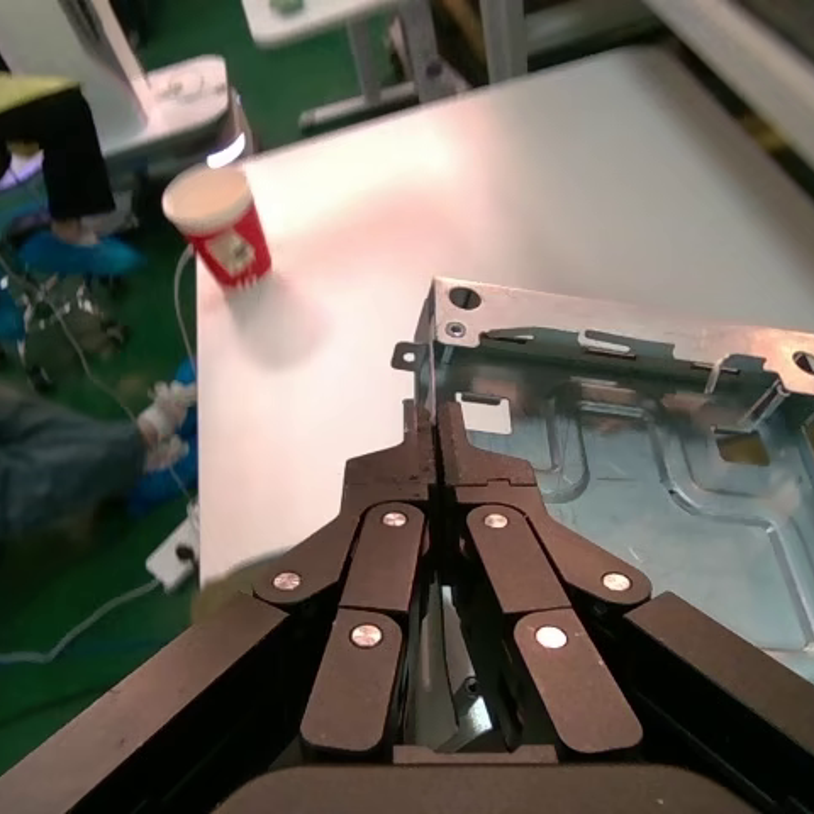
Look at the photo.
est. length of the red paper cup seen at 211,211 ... 0.12 meters
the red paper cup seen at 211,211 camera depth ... 0.65 meters
